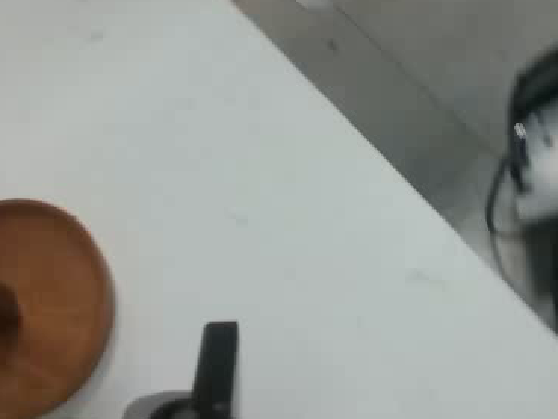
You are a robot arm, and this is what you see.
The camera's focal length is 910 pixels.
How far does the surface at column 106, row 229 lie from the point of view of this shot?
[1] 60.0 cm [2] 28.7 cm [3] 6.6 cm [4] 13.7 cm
1
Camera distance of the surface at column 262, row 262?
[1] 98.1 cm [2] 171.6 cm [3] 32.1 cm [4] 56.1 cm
4
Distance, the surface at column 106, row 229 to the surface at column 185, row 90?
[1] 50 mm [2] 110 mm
2
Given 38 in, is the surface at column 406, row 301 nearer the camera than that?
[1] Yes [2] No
1
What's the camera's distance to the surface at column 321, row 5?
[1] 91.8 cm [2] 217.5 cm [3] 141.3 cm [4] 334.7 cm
3
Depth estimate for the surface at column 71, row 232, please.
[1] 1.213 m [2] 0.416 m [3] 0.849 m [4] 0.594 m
4
